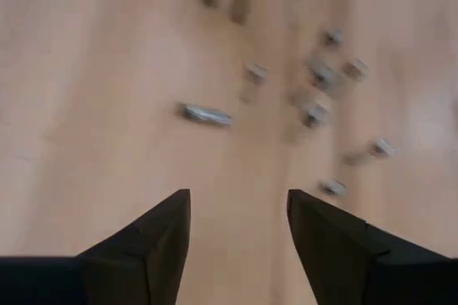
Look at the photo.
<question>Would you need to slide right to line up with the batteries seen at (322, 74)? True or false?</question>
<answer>True</answer>
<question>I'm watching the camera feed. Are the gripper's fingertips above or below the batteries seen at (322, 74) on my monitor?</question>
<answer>Below</answer>
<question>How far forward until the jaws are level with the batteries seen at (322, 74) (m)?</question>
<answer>0.179</answer>
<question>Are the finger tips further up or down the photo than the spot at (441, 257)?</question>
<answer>Up</answer>
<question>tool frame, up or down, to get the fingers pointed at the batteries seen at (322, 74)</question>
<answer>up</answer>
